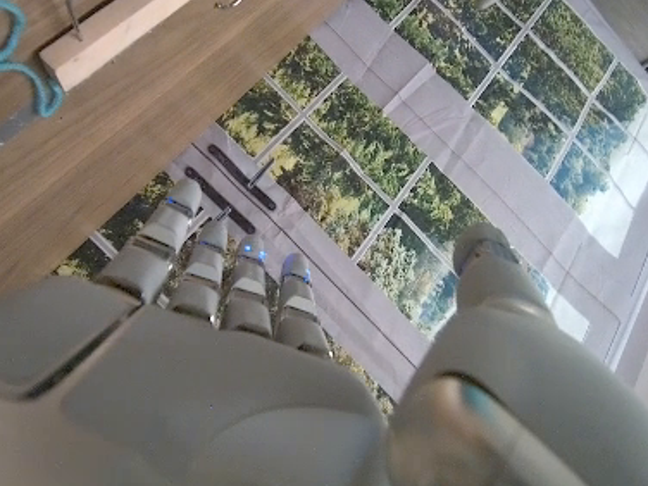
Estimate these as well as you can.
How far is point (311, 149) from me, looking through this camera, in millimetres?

About 597 mm.

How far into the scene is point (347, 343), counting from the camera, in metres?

About 0.549 m.

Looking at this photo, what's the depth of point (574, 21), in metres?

About 0.875 m.

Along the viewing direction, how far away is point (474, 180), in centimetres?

About 69.4 cm.

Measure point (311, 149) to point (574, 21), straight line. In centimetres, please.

About 71.1 cm.

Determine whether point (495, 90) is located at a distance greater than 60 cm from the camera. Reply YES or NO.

YES.

